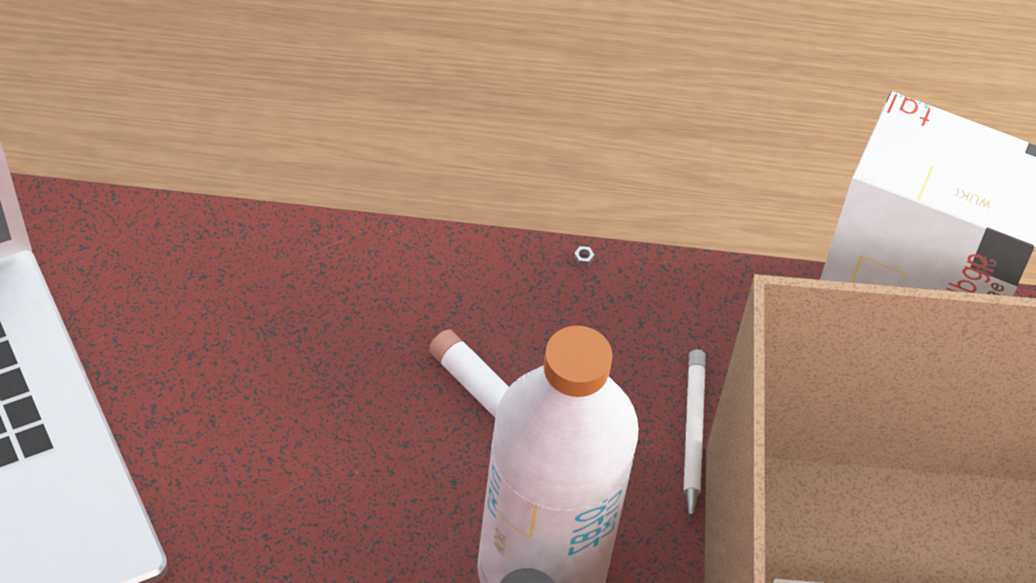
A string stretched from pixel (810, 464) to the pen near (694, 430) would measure 0.07 m.
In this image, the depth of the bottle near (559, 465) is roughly 1.09 m.
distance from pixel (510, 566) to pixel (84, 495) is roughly 0.23 m
